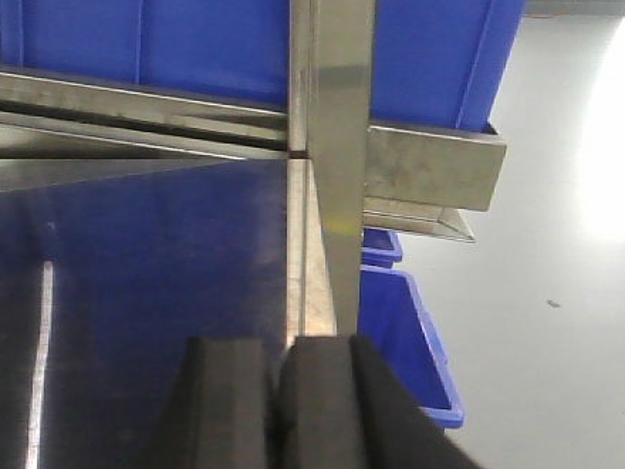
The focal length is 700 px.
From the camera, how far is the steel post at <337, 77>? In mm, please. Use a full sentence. In this image, the depth of the steel post at <337, 77> is roughly 529 mm.
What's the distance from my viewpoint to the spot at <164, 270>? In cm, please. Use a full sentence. Seen from the camera, the spot at <164, 270> lies at a depth of 41.2 cm.
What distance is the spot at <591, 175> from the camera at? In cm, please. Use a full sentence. The spot at <591, 175> is at a depth of 269.8 cm.
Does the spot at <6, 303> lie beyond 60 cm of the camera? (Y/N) N.
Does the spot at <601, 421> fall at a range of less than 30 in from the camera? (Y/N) N.
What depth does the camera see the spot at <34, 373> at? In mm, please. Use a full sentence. Looking through the camera, the spot at <34, 373> is about 328 mm away.
